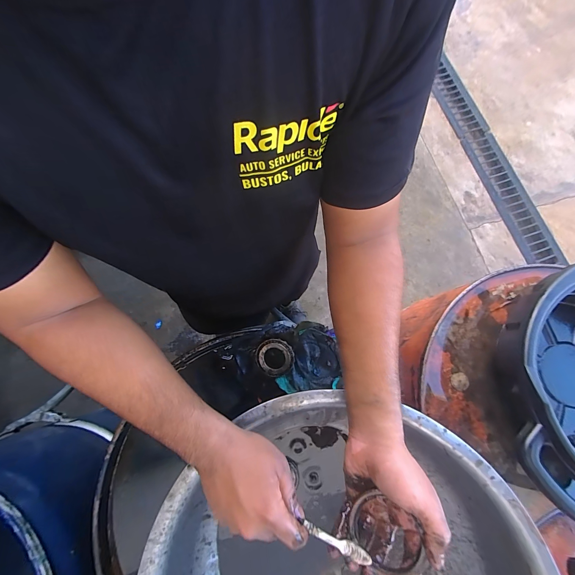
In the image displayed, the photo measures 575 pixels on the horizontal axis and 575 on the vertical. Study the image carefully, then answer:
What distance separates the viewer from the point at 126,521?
1.591ft

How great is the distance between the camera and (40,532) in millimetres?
454

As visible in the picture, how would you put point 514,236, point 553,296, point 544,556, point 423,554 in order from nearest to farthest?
point 423,554 → point 544,556 → point 553,296 → point 514,236

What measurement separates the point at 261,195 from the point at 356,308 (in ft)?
0.560

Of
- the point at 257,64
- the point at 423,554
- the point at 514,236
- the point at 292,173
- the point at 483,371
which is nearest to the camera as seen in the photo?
the point at 257,64

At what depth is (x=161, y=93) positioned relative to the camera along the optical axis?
6.43 inches

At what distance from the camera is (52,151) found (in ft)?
0.549

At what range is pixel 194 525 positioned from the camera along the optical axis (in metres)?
0.418

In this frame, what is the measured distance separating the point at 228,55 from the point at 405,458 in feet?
1.237

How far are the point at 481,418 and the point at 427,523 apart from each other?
355mm

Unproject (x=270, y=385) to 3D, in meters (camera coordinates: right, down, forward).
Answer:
(-0.033, 0.186, 0.519)

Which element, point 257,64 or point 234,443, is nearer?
point 257,64

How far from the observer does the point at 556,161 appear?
1719mm

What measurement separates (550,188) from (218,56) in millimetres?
2316

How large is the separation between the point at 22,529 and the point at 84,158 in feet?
2.021

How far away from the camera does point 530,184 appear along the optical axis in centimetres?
167.7

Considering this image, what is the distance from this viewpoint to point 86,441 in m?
0.705

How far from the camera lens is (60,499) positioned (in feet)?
1.743

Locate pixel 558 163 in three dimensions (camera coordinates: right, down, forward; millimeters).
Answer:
(1706, -779, 1711)

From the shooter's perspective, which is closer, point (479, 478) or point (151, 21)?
point (151, 21)

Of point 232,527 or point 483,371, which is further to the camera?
point 483,371

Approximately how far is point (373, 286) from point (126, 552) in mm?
621

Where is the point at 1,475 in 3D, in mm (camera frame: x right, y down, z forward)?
(-513, 337, 488)
